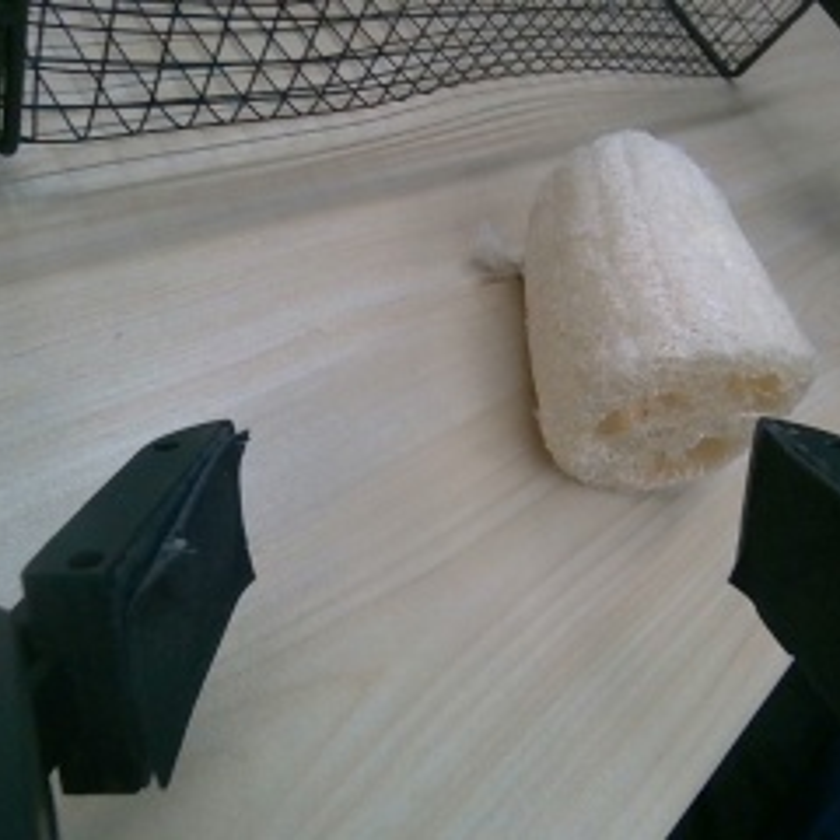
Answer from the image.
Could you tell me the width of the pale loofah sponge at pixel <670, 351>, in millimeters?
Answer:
Around 61mm
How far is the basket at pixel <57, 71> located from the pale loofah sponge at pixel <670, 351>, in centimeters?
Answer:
Around 16.5cm
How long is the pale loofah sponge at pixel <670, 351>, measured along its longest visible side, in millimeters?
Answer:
Around 89mm
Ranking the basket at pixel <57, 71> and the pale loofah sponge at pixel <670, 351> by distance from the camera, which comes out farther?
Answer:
The basket
